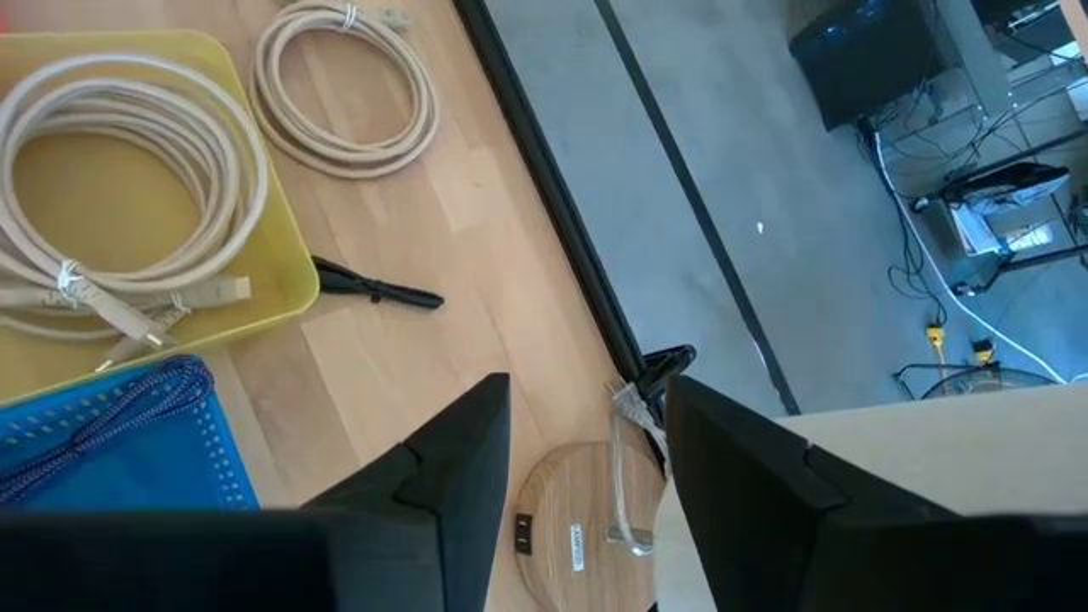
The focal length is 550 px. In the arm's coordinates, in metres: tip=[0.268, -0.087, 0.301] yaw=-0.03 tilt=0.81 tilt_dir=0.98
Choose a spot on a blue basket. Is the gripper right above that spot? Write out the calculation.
Blue basket: pixel (167, 466)
Where the gripper would land: (329, 450)
Offset right in the image ~ -0.092 m
Offset up in the image ~ -0.013 m
Image right, in the arm's axes = (cos(yaw), sin(yaw)) = (cos(-0.03), sin(-0.03)) = (1.000, -0.030)
Image up, in the arm's axes = (-sin(yaw), cos(yaw)) = (0.030, 1.000)
Move = offset right * image right + offset up * image up = -0.092 * (1.000, -0.030) + (-0.013) * (0.030, 1.000) = (-0.092, -0.010) m
Goal = tip + move = (0.268, -0.087) + (-0.092, -0.010) = (0.176, -0.097) m
Length of the move = sqrt((-0.092)**2 + (-0.010)**2) = 0.093 m
Lined up (within 0.02 m)? 0.093 >= 0.02, so no
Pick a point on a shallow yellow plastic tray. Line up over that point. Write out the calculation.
Shallow yellow plastic tray: pixel (111, 209)
Where the gripper would land: (329, 450)
Offset right in the image ~ -0.149 m
Offset up in the image ~ 0.142 m
Image right, in the arm's axes = (cos(yaw), sin(yaw)) = (cos(-0.03), sin(-0.03)) = (1.000, -0.030)
Image up, in the arm's axes = (-sin(yaw), cos(yaw)) = (0.030, 1.000)
Move = offset right * image right + offset up * image up = -0.149 * (1.000, -0.030) + 0.142 * (0.030, 1.000) = (-0.145, 0.146) m
Goal = tip + move = (0.268, -0.087) + (-0.145, 0.146) = (0.123, 0.059) m
Length of the move = sqrt((-0.145)**2 + 0.146**2) = 0.206 m
Lined up before the move (within 0.02 m)? 0.206 >= 0.02, so no
